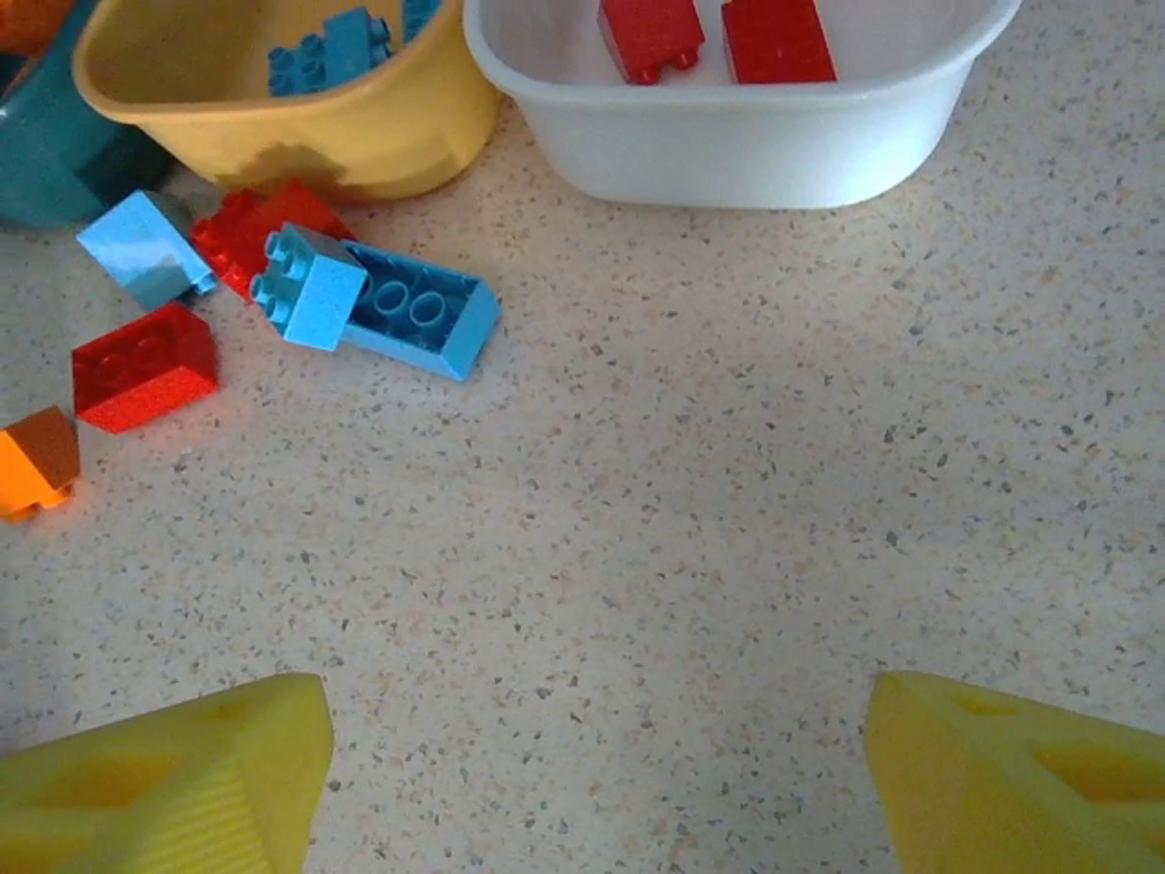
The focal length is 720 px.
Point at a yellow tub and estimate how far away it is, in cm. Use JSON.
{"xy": [175, 68], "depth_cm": 30.5}
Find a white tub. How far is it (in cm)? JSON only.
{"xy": [688, 141], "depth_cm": 21.1}
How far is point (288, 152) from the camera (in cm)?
25.8
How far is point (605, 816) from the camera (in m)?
0.195
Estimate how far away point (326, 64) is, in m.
0.282
